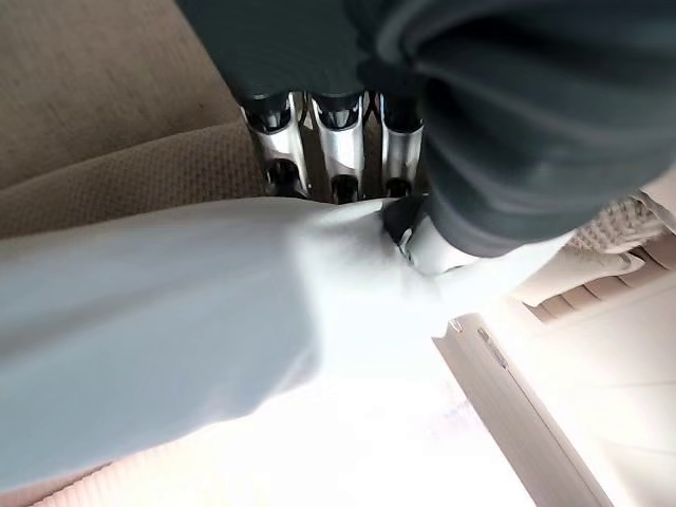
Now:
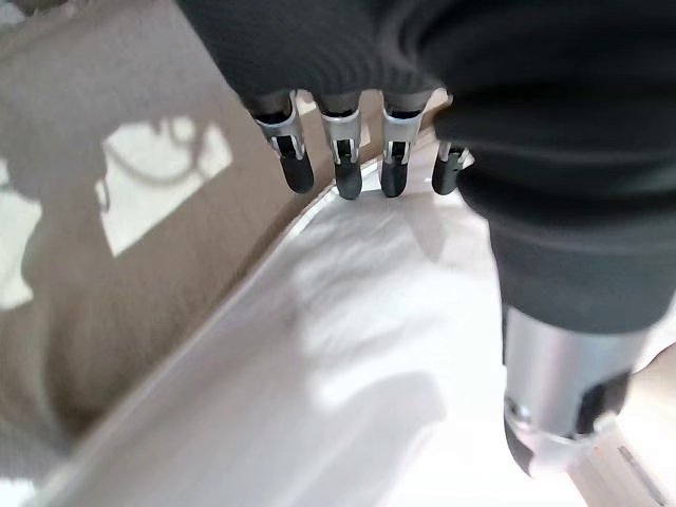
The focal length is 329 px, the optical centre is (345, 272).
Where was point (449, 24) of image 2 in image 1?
on the gripper
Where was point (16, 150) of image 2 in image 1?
out of view
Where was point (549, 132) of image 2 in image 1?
on the gripper
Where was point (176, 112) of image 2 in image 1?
out of view
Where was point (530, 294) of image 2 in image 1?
on the gripper
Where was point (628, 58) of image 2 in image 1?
on the gripper
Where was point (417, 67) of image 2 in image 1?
on the gripper
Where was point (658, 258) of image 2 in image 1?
on the gripper
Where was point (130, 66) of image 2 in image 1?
out of view
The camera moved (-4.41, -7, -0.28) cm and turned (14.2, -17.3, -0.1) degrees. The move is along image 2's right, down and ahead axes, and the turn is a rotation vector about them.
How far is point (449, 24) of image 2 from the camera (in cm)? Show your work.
In image 1: it moves with the camera, so can't triangulate
Depth by eye ≈ 5.6 cm
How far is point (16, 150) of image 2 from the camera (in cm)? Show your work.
In image 1: out of view, so can't triangulate
Depth by eye ≈ 31.5 cm
